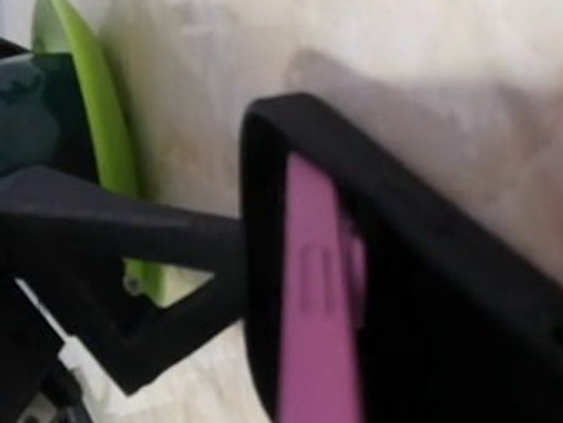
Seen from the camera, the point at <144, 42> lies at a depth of 26.7 centimeters.
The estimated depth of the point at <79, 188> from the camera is 20.8 centimeters.
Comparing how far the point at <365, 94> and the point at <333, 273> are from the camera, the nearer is the point at <333, 273>.
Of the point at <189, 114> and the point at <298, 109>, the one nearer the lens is the point at <298, 109>.
